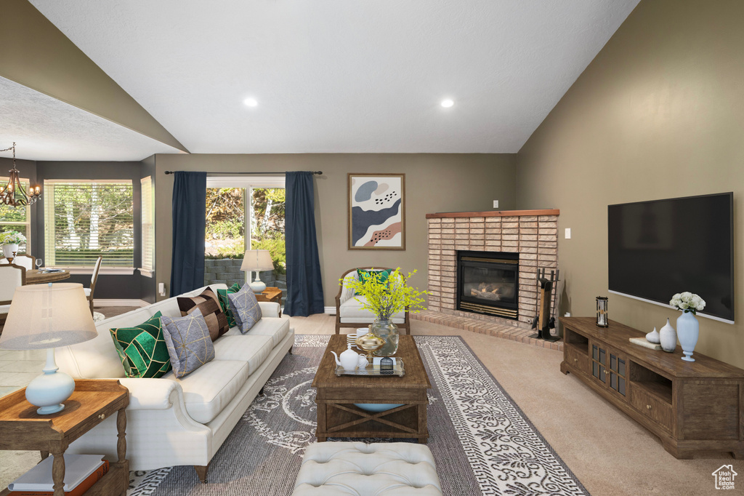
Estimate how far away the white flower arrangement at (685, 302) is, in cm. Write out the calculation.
Edge pixels: (672, 297), (704, 307)
Physical size ≈ 22.1 cm
Apparent size = √((704 − 672)² + (307 − 297)²) = 34 px
Focal length ≈ 360 px
Depth = focal length × physical size / apparent size = 360 × 22.1 / 34 = 234.0 cm
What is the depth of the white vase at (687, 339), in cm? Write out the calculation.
Edge pixels: (687, 311), (687, 361)
Physical size ≈ 31.4 cm
Apparent size = 361 − 311 = 50 px
Depth = focal length × physical size / apparent size = 360 × 31.4 / 50 = 226.1 cm
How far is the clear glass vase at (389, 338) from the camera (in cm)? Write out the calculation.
Edge pixels: (385, 319), (385, 356)
Physical size ≈ 27.9 cm
Apparent size = 356 − 319 = 37 px
Depth = focal length × physical size / apparent size = 360 × 27.9 / 37 = 271.5 cm
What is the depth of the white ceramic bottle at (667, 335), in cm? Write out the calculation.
Edge pixels: (667, 318), (671, 352)
Physical size ≈ 23.1 cm
Apparent size = √((671 − 667)² + (352 − 318)²) = 34 px
Depth = focal length × physical size / apparent size = 360 × 23.1 / 34 = 244.6 cm
